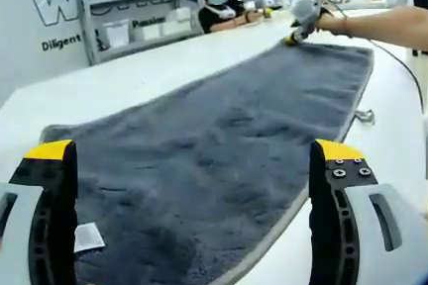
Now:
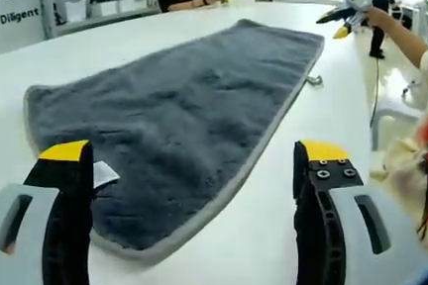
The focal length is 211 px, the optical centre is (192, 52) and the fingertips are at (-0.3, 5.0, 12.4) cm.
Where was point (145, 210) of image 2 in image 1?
out of view
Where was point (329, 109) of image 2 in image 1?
[381, 153]
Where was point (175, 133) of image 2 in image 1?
[179, 200]
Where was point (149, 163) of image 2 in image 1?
[141, 233]
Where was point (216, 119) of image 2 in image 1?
[235, 182]
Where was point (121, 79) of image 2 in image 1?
[141, 120]
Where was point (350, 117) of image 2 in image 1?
[405, 162]
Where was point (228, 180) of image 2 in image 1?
[223, 272]
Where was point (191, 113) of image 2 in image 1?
[206, 171]
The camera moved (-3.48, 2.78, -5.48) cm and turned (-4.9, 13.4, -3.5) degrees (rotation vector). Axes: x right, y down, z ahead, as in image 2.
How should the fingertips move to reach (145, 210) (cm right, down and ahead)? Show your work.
Match in image 1: out of view, so can't triangulate
Depth by eye: about 11.4 cm
Right of the camera: about -3.3 cm
Down from the camera: about 11.1 cm
From the fingertips = (right, down, depth) - fingertips = (-3.3, 11.1, 11.4) - (-0.3, 5.0, 12.4) = (-3.0, 6.1, -1.0) cm
Between the fingers? no
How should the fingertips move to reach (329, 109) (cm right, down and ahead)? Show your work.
Match in image 1: (381, 153)
Lens distortion: too large to triangulate
Depth by eye: about 22.3 cm
Right of the camera: about 17.8 cm
Down from the camera: about 7.4 cm
From the fingertips = (right, down, depth) - fingertips = (17.8, 7.4, 22.3) - (-0.3, 5.0, 12.4) = (18.1, 2.4, 9.9) cm
Between the fingers? no
